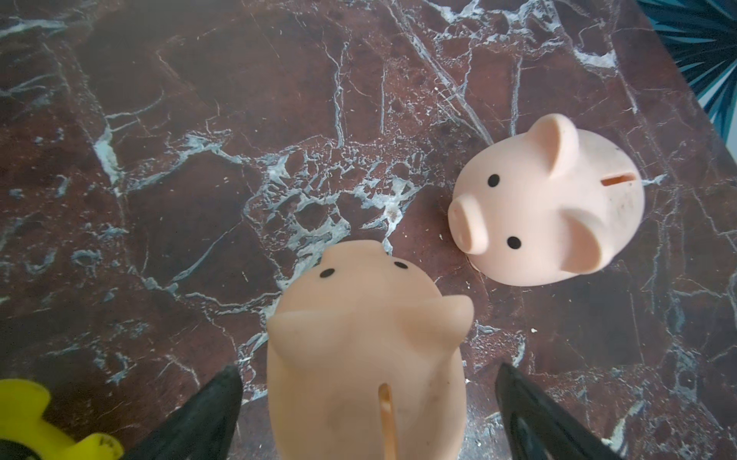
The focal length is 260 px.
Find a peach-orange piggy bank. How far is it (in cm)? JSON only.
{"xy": [546, 208], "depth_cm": 14.1}
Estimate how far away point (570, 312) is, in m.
0.237
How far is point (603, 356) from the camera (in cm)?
23.4
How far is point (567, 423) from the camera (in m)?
0.066
